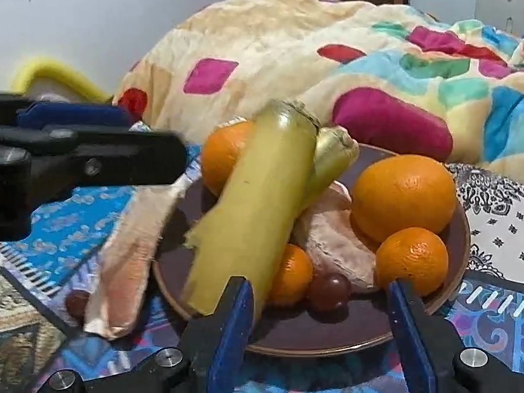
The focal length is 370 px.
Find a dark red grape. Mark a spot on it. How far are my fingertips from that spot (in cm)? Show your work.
Where the fingertips would meet: pixel (320, 300), depth ≈ 12.9 cm
Dark red grape: pixel (329, 293), depth ≈ 17.5 cm
Forward = object depth - fingertip depth = 17.5 - 12.9 = 4.6 cm
Right of the fingertips ≈ 0.5 cm
Down from the fingertips ≈ 0.9 cm
Straight-line distance = √(forward² + right² + down²) = √(4.6² + 0.5² + 0.9²) = 4.7 cm
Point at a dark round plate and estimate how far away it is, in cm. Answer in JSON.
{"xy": [329, 340], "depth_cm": 15.9}
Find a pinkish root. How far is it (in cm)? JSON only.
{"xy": [335, 245], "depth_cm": 19.7}
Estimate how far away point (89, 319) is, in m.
0.18
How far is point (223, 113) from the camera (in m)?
0.54
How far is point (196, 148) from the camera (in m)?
0.36
